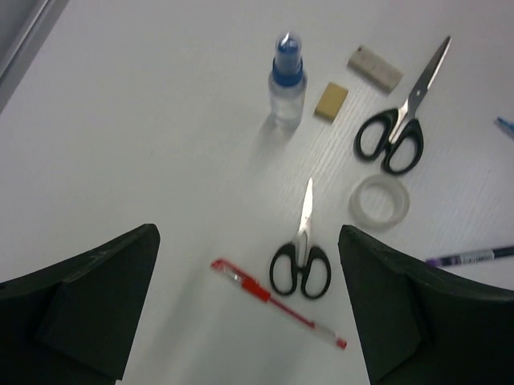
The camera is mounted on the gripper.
Prompt: Does nudging the blue pen seen at (480, 256) on its right side, as the camera sees it, move it farther or closer, relative to the beige eraser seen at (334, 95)?
Response: closer

Prompt: To make the centring error on the blue pen seen at (480, 256) worse, should the camera be rotated right or left?
Response: left

Prompt: Suppose the frame gets spun around a half turn. Would the red pen seen at (249, 284) then be to the right or left of the beige eraser?
Response: right

Prompt: If the photo is revealed on screen with a downward wipe, which of the small blue-capped bottle seen at (287, 78) or the red pen seen at (249, 284) shows up first?
Response: the small blue-capped bottle

